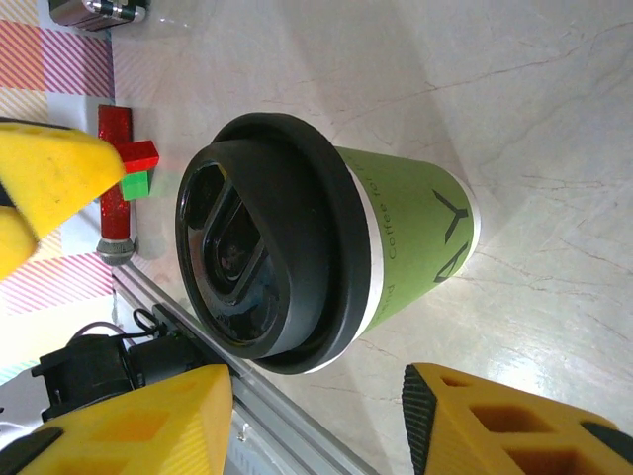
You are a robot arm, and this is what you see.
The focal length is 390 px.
**Question:** Next: the spot at (364, 193) or the spot at (350, 124), which is closer to the camera?
**Answer:** spot at (364, 193)

**Question:** Which one is more distant from the lens: the spot at (51, 255) or the cup at (405, 246)?
**Answer:** spot at (51, 255)

**Question:** I'd like the distance from the camera to the spot at (129, 192). [mm]
**Answer:** 500

